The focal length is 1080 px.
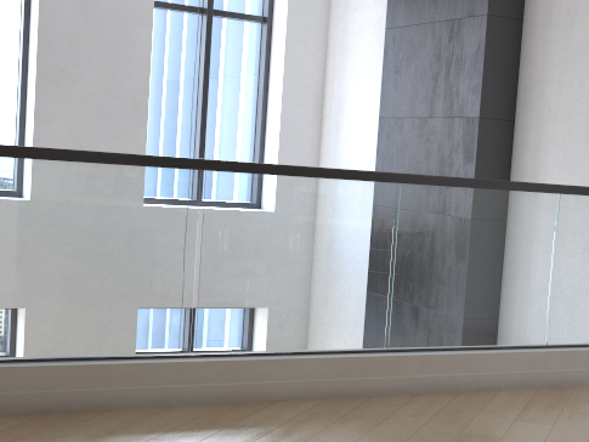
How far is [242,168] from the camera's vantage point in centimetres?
496

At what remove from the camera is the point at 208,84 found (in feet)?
34.8

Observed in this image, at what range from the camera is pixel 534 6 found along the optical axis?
767cm

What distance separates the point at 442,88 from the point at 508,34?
684 mm

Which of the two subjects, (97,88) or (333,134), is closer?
(97,88)

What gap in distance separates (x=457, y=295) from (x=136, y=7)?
545 cm

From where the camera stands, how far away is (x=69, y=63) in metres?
9.74

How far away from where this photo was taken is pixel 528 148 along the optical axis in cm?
766

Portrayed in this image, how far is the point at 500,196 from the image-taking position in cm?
559

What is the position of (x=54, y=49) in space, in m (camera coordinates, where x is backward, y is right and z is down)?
(-9.67, -2.06, -1.48)

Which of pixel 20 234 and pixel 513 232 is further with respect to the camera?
pixel 513 232

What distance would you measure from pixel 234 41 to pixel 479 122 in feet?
12.5

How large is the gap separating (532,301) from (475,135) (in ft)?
7.40

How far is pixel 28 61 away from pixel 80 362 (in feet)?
18.9

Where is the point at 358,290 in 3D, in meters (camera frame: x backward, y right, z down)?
(-5.28, 0.32, 0.34)

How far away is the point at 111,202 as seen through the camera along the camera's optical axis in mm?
4748

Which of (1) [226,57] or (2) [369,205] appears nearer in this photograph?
(2) [369,205]

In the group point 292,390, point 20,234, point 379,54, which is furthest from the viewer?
point 379,54

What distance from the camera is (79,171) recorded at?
468cm

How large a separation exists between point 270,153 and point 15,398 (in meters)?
6.46

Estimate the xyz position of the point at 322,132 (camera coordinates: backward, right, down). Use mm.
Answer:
(-10758, 284, -872)

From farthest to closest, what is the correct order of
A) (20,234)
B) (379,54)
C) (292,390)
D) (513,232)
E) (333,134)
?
(333,134) → (379,54) → (513,232) → (292,390) → (20,234)

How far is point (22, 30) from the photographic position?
9.92 metres
